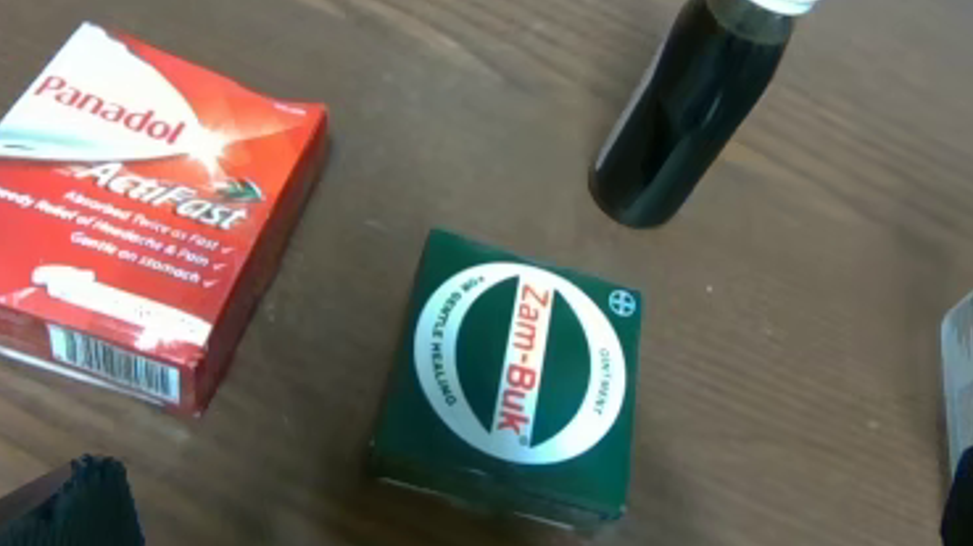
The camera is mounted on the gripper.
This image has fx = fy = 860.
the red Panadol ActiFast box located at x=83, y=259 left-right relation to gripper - Left
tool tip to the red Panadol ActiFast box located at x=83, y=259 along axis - 9.6 centimeters
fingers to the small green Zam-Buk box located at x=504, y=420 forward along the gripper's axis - 9.0 centimeters
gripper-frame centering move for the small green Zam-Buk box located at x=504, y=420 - Left: 0.3 centimeters; down: 6.7 centimeters
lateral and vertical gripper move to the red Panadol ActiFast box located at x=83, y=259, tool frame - Left: 9.8 centimeters; down: 2.6 centimeters
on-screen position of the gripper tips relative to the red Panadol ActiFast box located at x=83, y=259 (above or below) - Below
